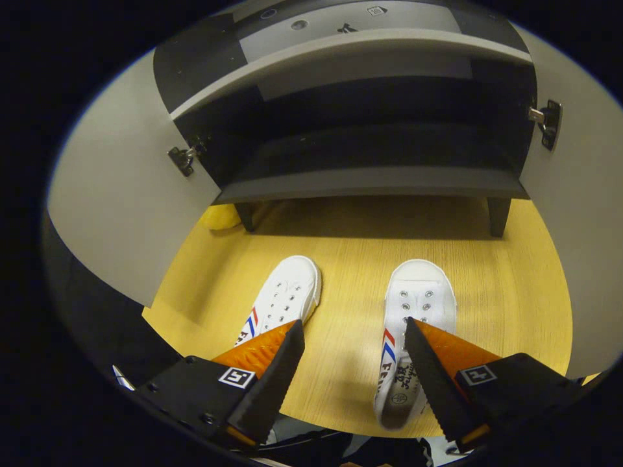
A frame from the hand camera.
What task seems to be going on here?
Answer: It looks like a pair of shoes is being put away in a cabinet.
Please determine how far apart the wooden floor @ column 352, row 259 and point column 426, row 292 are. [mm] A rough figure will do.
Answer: 128mm.
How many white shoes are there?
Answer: There are two white shoes.
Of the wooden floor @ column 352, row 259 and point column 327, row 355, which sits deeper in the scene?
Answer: The wooden floor @ column 352, row 259.
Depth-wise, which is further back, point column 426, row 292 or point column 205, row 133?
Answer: Point column 205, row 133.
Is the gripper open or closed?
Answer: The gripper is open.
